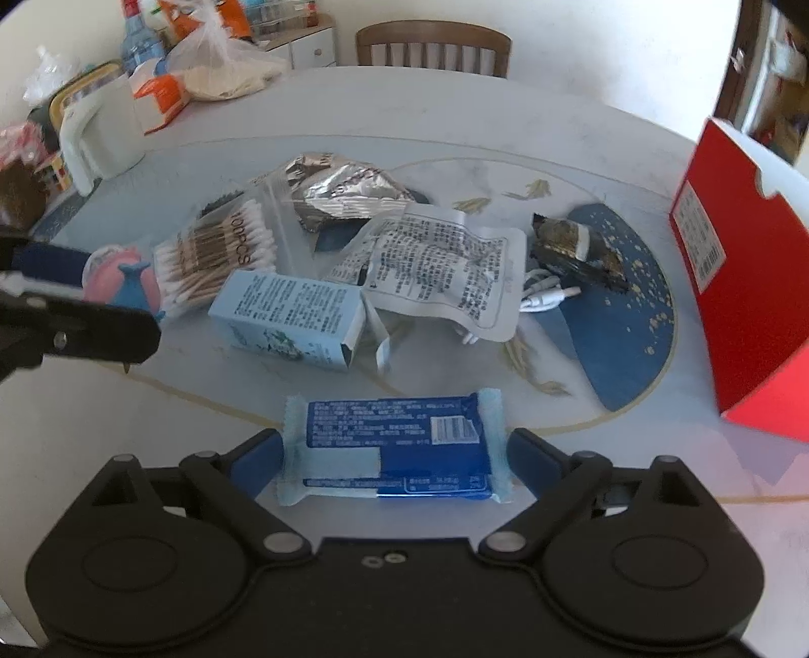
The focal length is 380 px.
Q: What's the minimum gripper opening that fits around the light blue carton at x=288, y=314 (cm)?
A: I'd estimate 3.4 cm.
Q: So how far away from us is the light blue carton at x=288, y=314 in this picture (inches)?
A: Looks like 5.9 in.
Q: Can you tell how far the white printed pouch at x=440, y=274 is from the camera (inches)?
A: Maybe 6.4 in.
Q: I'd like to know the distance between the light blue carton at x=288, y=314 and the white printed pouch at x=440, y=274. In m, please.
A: Approximately 0.067 m.
